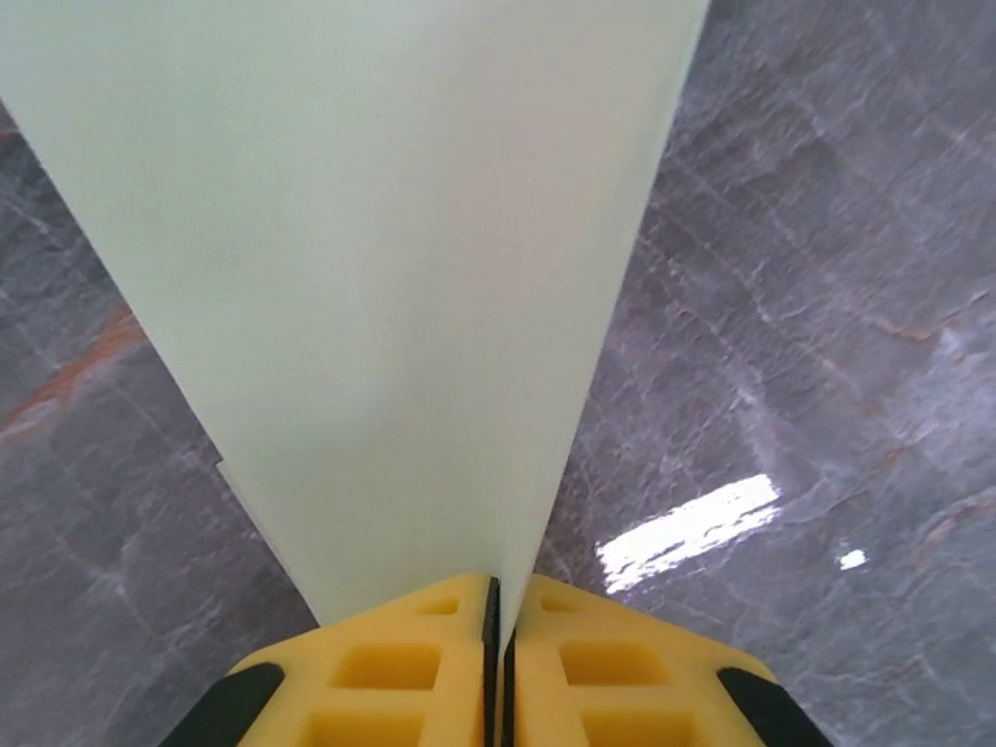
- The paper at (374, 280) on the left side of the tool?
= yes
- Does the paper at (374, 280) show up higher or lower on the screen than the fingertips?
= higher
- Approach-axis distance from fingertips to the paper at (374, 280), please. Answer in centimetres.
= 1.5
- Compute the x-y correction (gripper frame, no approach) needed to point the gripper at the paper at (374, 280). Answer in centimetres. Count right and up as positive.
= [-1.8, 4.6]
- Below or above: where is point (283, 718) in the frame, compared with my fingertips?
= below
